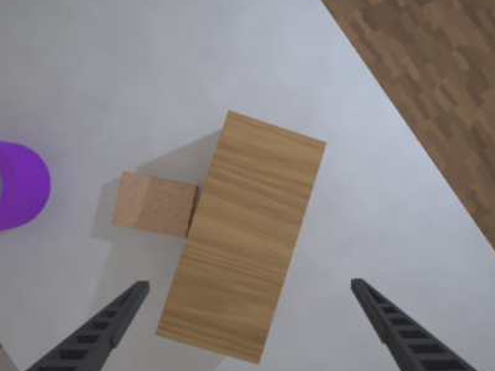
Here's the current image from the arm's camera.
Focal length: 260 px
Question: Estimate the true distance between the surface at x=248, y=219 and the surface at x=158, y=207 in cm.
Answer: Approx. 11.9 centimetres.

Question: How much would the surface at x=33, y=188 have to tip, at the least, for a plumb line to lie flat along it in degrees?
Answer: Approx. 0°.

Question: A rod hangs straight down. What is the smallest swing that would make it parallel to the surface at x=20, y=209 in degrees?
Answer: Approx. 0°.

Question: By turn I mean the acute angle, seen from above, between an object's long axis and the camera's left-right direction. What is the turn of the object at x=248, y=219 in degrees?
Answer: Approx. 72°.

